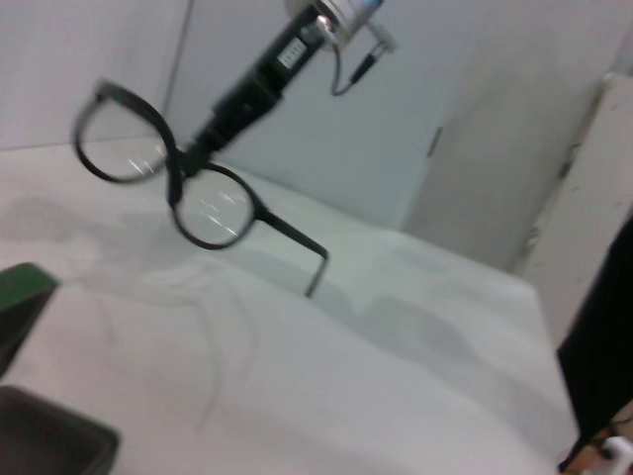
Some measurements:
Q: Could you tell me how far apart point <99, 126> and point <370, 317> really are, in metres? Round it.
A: 0.44 m.
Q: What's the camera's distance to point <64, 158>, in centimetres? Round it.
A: 66 cm.
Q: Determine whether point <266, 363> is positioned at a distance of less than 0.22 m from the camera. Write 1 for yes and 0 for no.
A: 0
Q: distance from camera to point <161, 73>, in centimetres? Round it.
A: 84 cm.
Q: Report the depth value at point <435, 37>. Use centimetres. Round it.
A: 77 cm.
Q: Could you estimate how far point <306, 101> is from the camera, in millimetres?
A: 828 mm.
